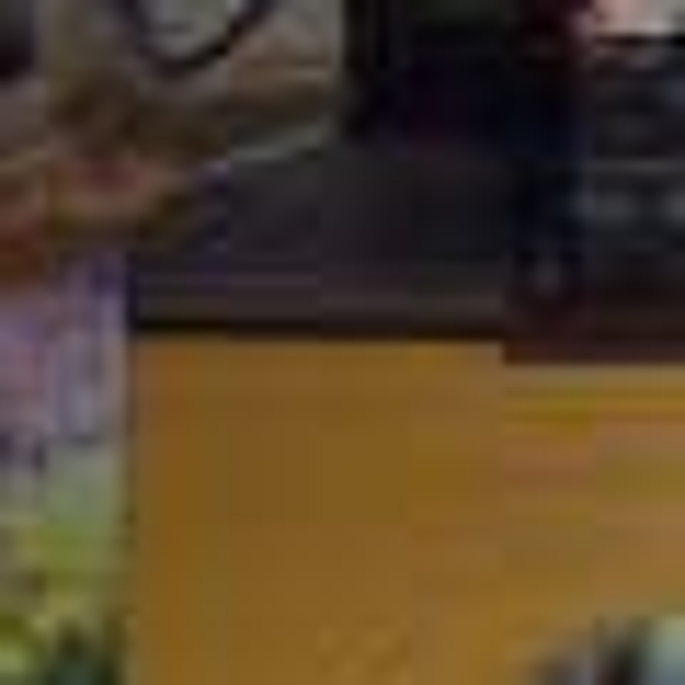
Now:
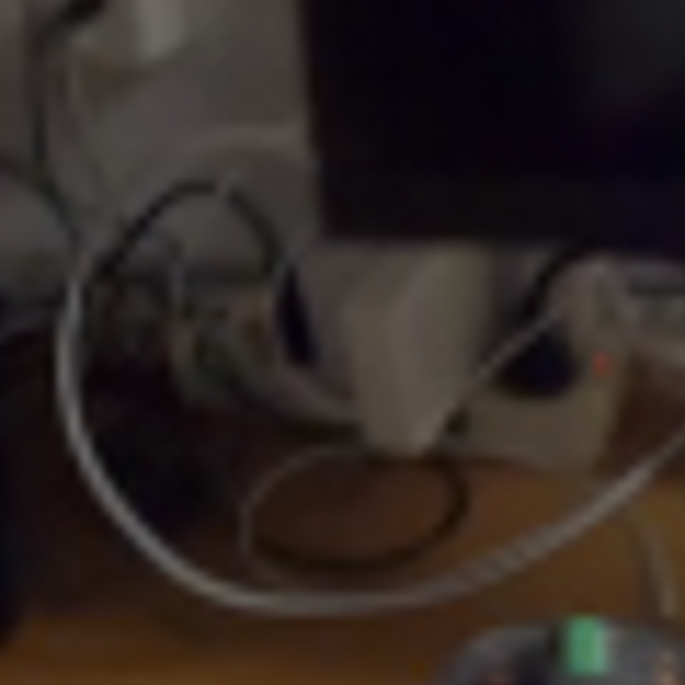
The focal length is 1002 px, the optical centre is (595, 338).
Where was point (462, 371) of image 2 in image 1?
out of view
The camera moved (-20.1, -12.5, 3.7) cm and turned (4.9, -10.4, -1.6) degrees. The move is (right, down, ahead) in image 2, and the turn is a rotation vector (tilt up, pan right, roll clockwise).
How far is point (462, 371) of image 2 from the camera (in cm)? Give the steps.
Match in image 1: out of view, so can't triangulate
Depth ≈ 45.4 cm
